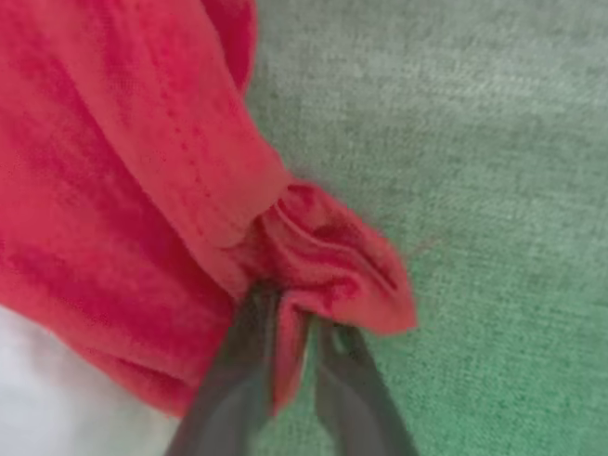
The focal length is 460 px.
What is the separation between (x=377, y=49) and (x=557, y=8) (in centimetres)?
3.4

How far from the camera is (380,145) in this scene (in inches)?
3.76

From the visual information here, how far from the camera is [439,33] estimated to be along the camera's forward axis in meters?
0.090

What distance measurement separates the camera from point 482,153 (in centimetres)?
9.4

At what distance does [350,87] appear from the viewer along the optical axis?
94 millimetres

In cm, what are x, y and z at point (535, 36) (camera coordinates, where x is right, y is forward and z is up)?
(4.4, 8.8, 3.6)

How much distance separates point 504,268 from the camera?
0.097 metres

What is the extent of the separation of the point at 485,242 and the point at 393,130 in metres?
0.030

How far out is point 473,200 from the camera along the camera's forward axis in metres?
0.096

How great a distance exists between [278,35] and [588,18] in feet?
0.194

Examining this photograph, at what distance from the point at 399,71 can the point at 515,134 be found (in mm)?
26

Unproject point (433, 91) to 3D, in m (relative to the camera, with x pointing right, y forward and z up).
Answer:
(0.026, 0.093, 0.027)

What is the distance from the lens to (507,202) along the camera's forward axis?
0.095 m

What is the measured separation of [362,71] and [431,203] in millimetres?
31

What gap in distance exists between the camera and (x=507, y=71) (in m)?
0.090

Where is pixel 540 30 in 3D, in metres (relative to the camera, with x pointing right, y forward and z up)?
(0.045, 0.088, 0.038)

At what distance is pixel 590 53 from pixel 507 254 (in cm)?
4.1

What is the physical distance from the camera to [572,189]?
0.093 m
